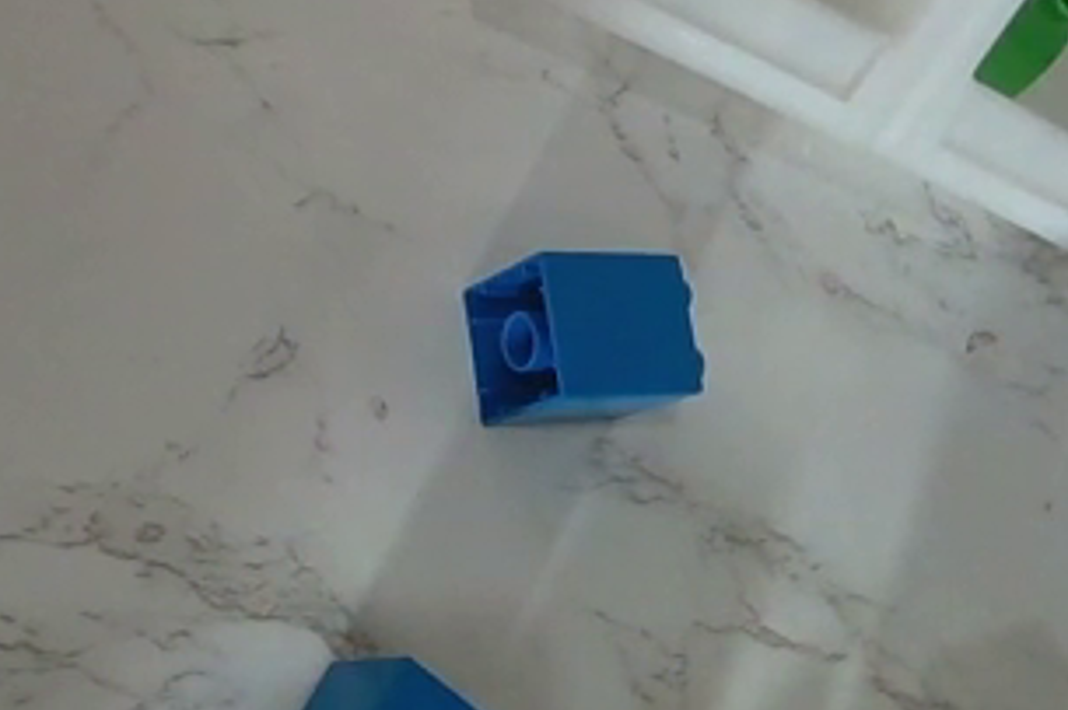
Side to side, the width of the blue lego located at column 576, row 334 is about 3.4cm.
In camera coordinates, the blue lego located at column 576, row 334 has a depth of 28.6cm.
